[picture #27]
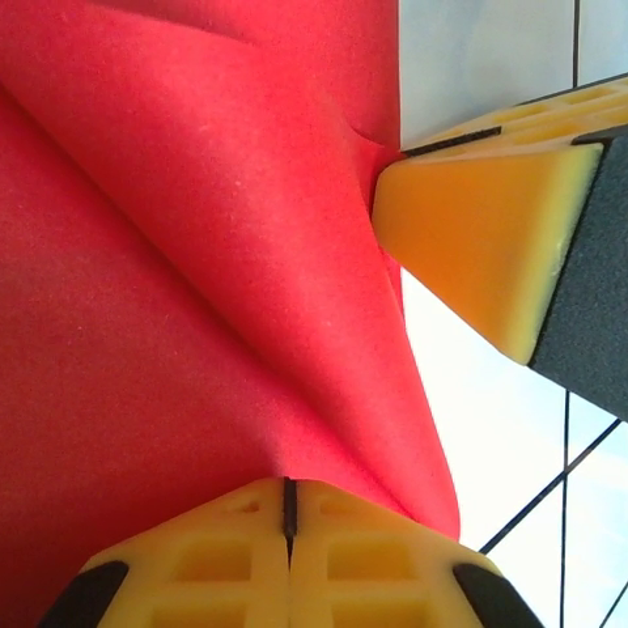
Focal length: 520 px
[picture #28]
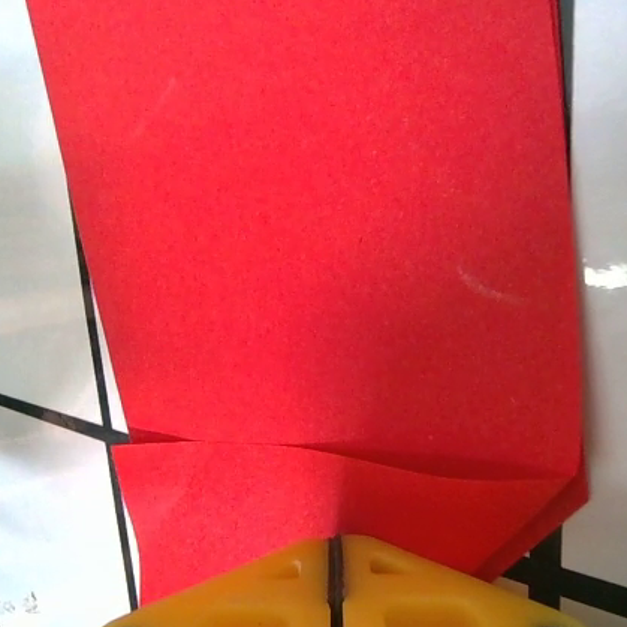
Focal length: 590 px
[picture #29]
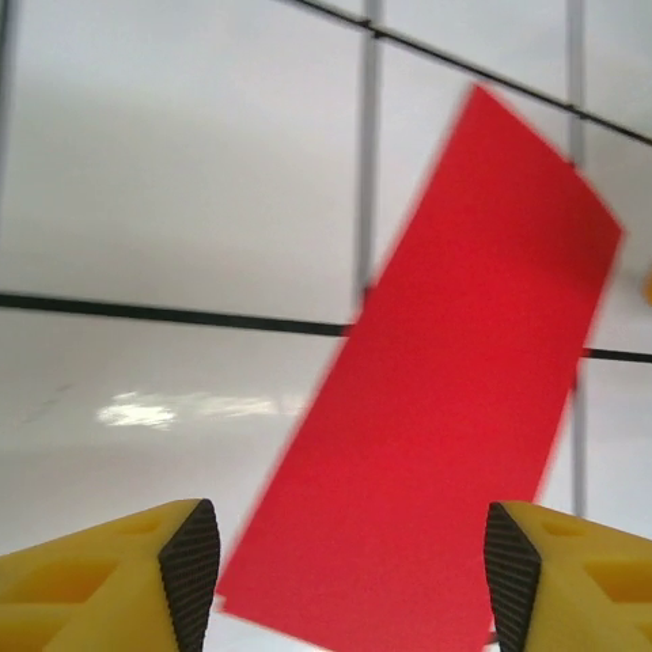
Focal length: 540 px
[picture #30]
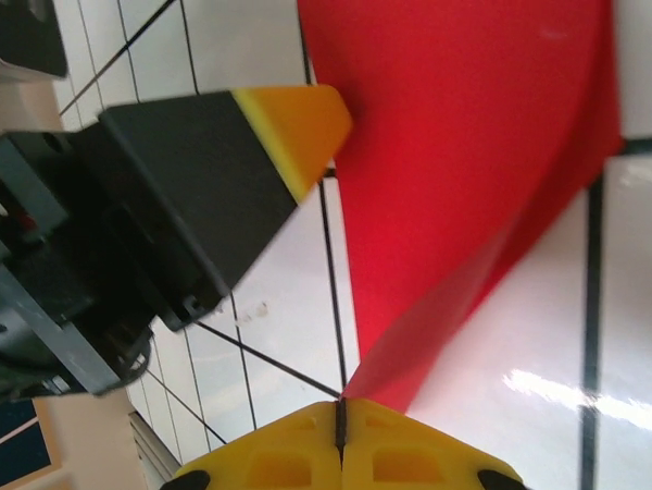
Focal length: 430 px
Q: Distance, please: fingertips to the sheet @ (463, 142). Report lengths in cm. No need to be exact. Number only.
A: 8
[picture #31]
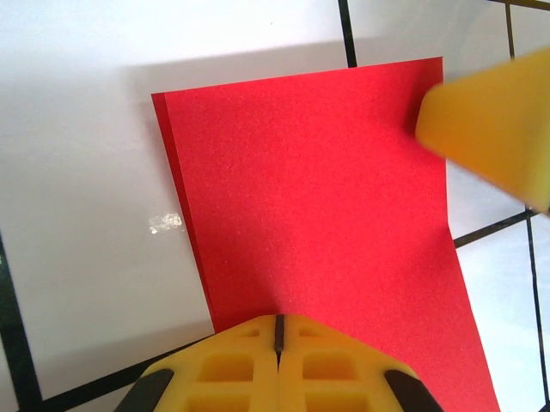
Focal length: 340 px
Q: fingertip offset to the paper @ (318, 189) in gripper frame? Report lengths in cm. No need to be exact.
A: right: 1; up: 3; forward: 2
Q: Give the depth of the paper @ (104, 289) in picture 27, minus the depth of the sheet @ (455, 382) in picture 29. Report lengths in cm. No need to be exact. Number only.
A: -11
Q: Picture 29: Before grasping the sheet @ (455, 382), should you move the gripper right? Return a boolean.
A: True
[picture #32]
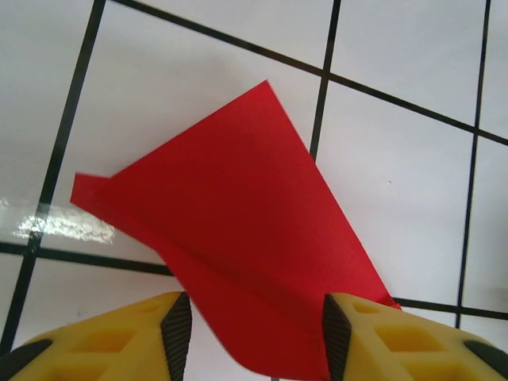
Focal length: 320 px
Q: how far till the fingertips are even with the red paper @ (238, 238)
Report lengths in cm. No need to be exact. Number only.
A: 4
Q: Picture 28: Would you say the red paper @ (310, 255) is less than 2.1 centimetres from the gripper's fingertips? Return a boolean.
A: False
